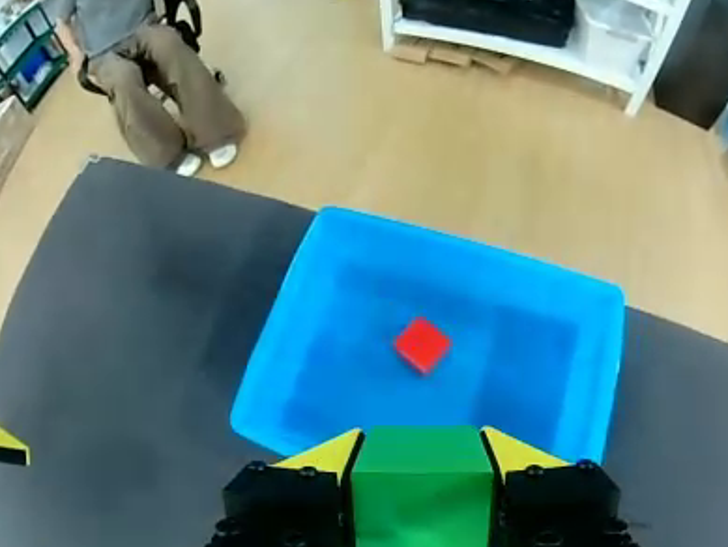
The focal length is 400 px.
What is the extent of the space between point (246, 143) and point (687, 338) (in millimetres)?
1562

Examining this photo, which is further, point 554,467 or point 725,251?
point 725,251

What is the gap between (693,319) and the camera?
3.045 feet

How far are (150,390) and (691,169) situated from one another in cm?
178.2

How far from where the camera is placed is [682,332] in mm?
269

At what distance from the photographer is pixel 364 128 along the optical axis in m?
1.416

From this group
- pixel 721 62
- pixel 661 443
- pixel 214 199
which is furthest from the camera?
pixel 721 62

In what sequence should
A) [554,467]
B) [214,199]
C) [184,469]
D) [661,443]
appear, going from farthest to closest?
[214,199], [184,469], [661,443], [554,467]

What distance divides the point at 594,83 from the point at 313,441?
178.7 cm

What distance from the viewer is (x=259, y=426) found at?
0.243 m

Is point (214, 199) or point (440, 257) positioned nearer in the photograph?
point (440, 257)

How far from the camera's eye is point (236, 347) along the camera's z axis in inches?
12.89

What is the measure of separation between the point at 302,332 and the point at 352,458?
20.0cm

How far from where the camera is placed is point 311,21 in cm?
183.8

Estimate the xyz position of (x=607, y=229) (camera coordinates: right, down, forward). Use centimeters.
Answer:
(77.3, -15.2, 110.0)

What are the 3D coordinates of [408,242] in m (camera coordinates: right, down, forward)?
(0.031, -0.021, 0.272)

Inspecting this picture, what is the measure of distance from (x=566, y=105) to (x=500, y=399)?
1.487 metres

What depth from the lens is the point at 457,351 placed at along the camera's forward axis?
0.962 feet

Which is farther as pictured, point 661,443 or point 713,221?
point 713,221

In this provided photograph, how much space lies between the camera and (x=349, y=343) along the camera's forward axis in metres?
0.309

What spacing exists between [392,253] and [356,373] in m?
0.095

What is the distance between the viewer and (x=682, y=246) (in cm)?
103.0

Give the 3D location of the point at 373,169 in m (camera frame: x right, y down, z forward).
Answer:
(0.025, -0.354, 1.324)
